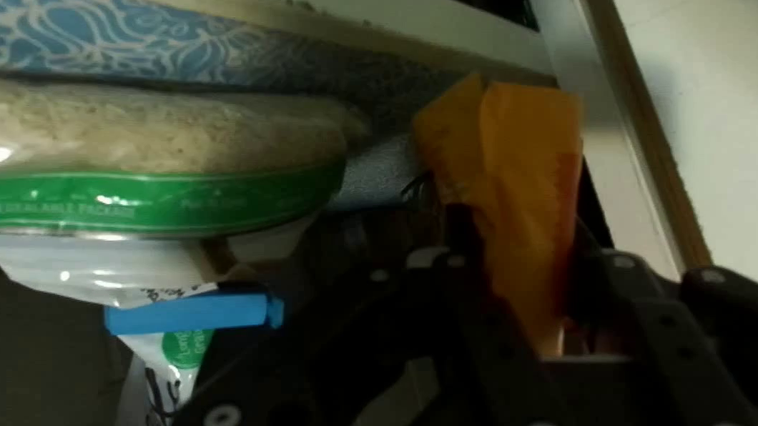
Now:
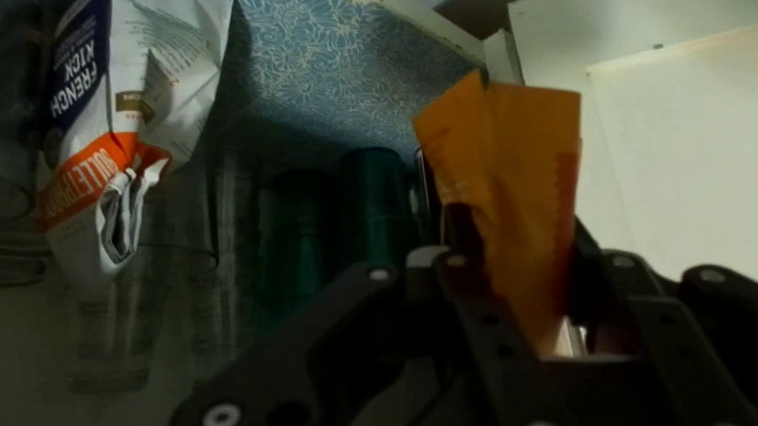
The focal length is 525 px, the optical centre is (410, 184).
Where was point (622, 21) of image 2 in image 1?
out of view
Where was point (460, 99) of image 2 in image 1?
moved
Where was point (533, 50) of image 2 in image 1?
out of view
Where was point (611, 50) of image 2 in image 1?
out of view
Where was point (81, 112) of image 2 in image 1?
out of view
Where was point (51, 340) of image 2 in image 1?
out of view
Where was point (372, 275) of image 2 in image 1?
on the gripper
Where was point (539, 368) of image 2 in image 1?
on the gripper
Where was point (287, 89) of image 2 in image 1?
out of view
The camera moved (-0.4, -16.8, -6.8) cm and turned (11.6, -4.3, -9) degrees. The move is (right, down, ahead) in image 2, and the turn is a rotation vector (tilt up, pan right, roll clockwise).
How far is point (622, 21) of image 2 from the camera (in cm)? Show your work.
Match in image 1: out of view, so can't triangulate
Depth ~ 35.9 cm
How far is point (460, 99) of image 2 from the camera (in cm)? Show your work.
Match in image 1: it moved, so can't triangulate
Depth ~ 15.2 cm
